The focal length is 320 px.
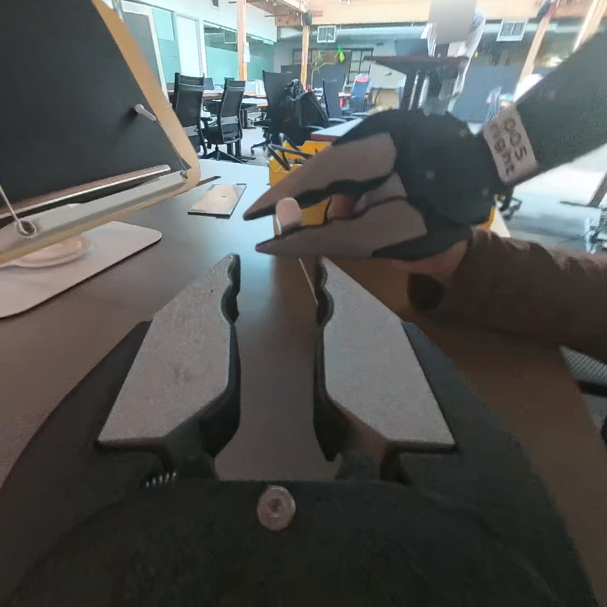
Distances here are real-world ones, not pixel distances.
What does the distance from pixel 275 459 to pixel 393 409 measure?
0.141 m

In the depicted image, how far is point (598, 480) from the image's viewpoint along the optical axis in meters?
0.203

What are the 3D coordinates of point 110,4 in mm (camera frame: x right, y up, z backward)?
(-454, 705, -669)

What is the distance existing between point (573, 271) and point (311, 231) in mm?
252

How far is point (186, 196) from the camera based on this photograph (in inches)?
23.06

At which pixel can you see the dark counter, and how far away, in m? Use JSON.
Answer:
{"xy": [163, 269], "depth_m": 0.357}

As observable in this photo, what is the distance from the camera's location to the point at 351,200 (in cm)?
22.2

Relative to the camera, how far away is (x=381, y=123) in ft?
0.615

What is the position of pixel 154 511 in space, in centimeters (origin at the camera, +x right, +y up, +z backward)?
(-2.4, -3.2, -5.0)

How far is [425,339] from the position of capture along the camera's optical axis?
9.2cm

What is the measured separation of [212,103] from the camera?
12.715 feet

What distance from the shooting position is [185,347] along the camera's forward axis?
8.3 centimetres

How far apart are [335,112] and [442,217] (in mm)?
3526

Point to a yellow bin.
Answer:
(293, 163)

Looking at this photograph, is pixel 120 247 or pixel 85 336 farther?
pixel 120 247

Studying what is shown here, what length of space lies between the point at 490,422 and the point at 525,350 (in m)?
0.269

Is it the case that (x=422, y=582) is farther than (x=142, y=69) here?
No

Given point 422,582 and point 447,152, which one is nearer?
point 422,582

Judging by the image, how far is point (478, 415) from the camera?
7.3 centimetres
